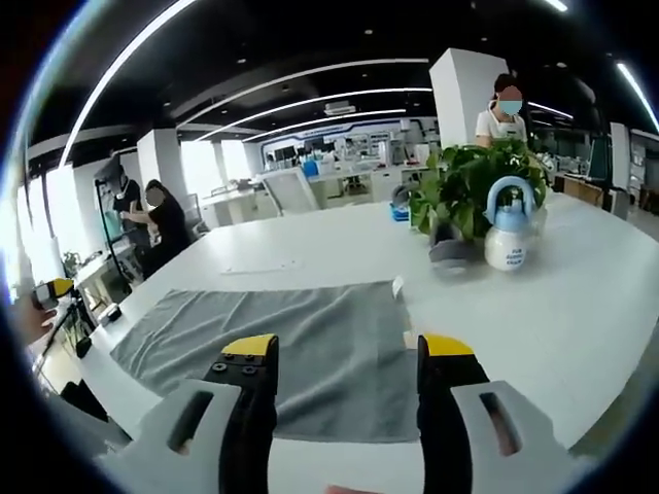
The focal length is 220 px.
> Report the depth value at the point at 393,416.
19 cm
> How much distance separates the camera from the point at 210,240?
102 cm
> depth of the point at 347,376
26 cm
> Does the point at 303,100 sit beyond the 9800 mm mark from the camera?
No
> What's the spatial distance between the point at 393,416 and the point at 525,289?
36 cm
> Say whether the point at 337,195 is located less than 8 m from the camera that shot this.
Yes
